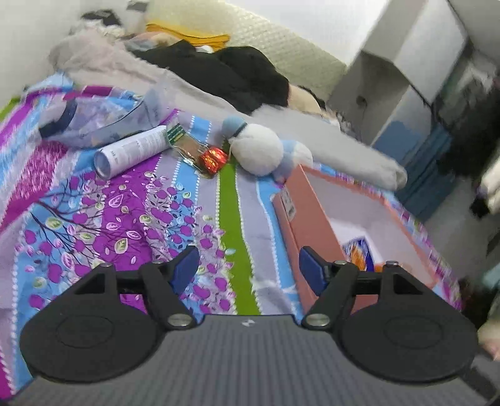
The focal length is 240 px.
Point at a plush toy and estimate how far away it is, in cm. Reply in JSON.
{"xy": [257, 148], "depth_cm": 55.5}
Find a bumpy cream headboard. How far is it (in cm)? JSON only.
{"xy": [309, 66], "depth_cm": 181.2}
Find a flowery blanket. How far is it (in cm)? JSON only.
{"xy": [65, 220], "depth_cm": 26.1}
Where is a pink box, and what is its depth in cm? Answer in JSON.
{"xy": [322, 212], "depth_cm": 38.2}
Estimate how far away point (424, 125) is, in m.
1.898
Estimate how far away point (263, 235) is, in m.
0.451
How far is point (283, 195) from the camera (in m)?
0.514
